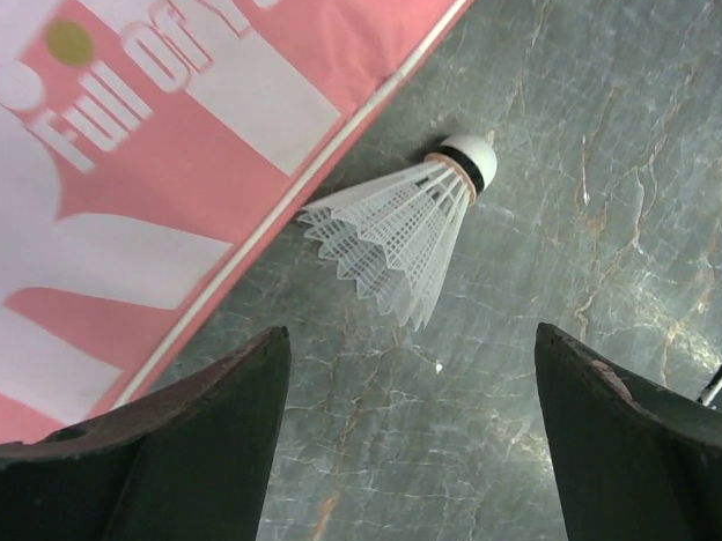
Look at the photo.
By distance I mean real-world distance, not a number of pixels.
Q: Give me the direct distance from point 664,394 to point 17,160. Reply in plain English.
A: The straight-line distance between point 664,394 and point 17,160 is 7.0 in.
Q: How far back from the lens is point 22,386? Reply in plain English.
A: The estimated depth of point 22,386 from the camera is 6.9 in.
Q: Depth of point 653,395 from the viewer? Reply in plain English.
A: The camera is separated from point 653,395 by 3.3 in.
Q: Point 493,185 farther than point 17,160 by? Reply in plain English.
A: From the camera, point 493,185 is more distant than point 17,160 by 2.7 in.
